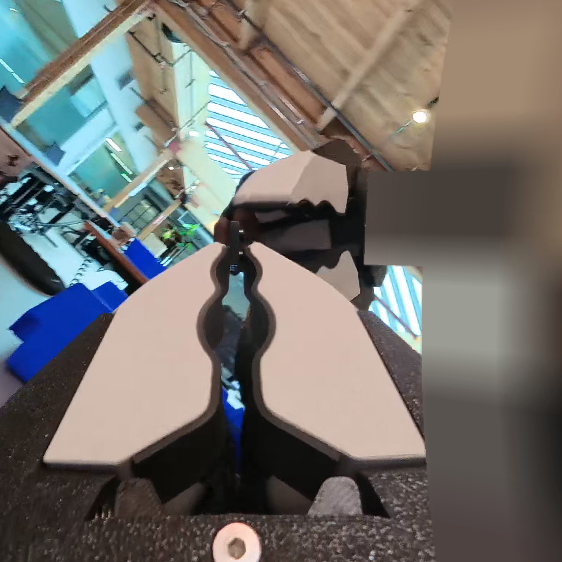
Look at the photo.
The depth at point (239, 6) is 165.7 inches.
The distance between the camera and point (47, 203) comes out to 163.2 inches.
Taking depth into account, point (47, 203) and point (179, 511) are 187.4 inches apart.
From the camera's viewpoint, the closer of point (179, 511) and point (9, 374) is point (179, 511).
